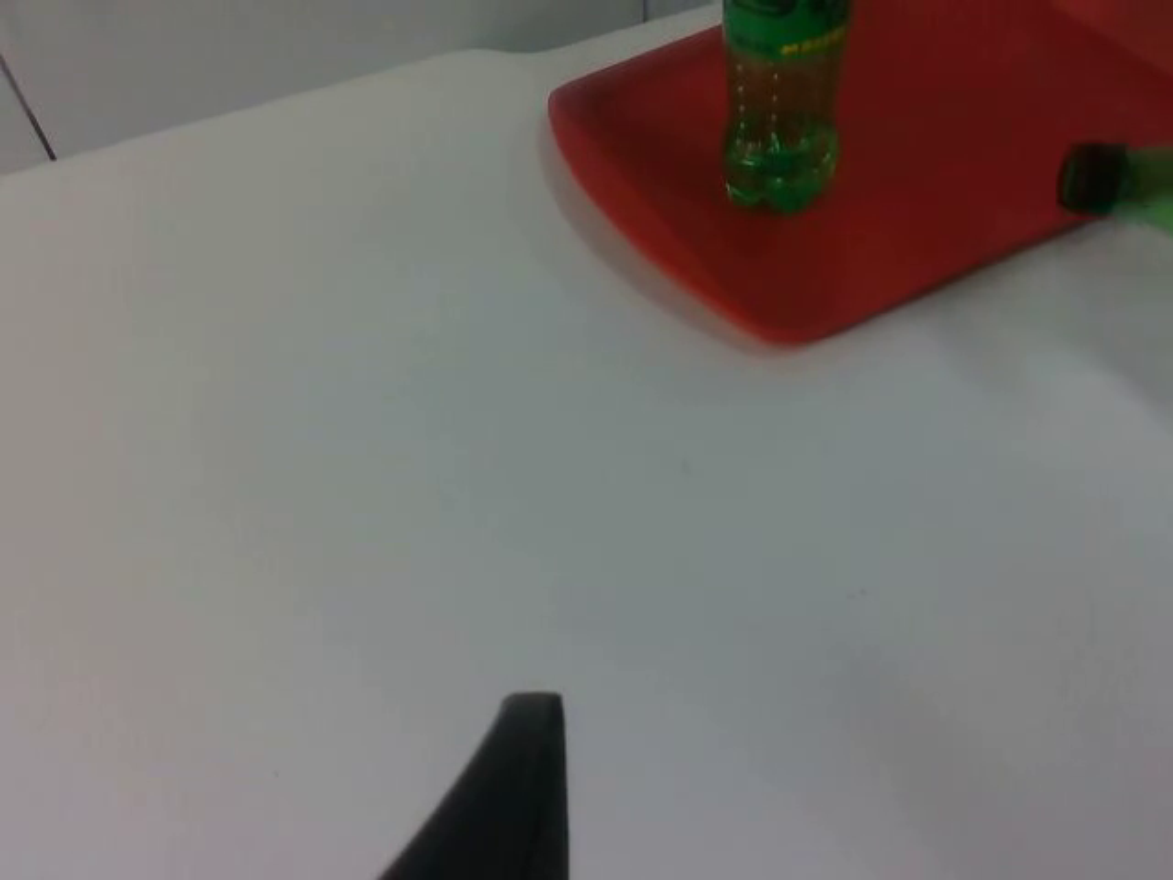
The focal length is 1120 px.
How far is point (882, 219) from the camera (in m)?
0.600
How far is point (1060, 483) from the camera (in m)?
0.488
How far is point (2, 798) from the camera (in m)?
0.429
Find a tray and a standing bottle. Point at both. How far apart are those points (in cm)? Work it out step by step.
Tray: at (915, 219), depth ≈ 59.9 cm
Standing bottle: at (785, 110), depth ≈ 56.2 cm
Offset across the image ≈ 8.8 cm
Depth offset = 59.9 - 56.2 = 3.7 cm
Total distance = √(offset across the image² + depth offset²) = √(8.8² + 3.7²) = 9.5 cm
